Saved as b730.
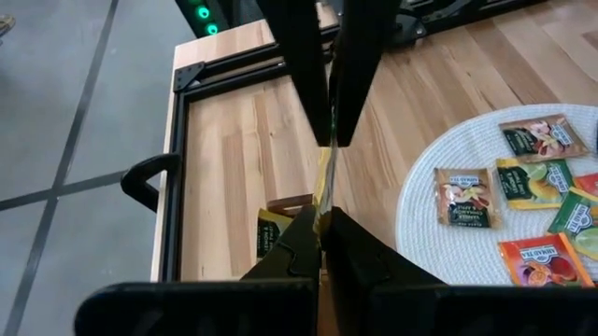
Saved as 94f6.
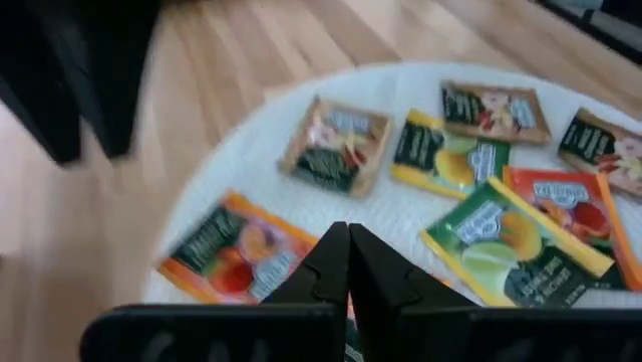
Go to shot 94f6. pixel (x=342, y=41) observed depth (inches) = 12
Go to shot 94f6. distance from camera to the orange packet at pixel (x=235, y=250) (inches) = 7
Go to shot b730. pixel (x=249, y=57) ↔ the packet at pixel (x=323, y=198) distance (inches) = 20
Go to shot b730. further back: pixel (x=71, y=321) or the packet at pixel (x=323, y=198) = pixel (x=71, y=321)
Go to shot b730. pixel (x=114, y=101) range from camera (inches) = 81
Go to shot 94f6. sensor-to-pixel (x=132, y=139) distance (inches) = 6
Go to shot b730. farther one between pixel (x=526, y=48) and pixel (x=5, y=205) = pixel (x=5, y=205)
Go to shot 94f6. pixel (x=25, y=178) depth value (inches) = 9
